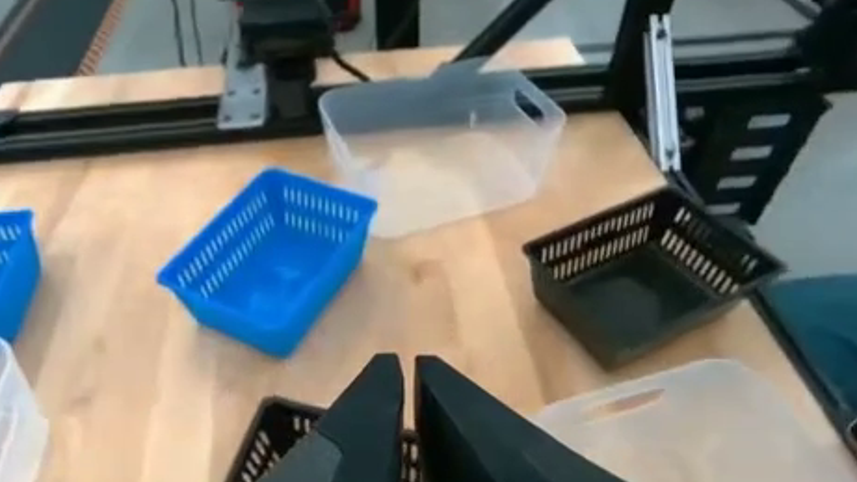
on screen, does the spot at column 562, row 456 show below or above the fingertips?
Below.

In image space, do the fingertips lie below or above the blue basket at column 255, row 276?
Below.

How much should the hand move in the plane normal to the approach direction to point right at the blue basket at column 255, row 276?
9.4 cm left, then 11.6 cm down.

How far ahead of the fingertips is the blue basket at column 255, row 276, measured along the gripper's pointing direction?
Approx. 39.1 cm.

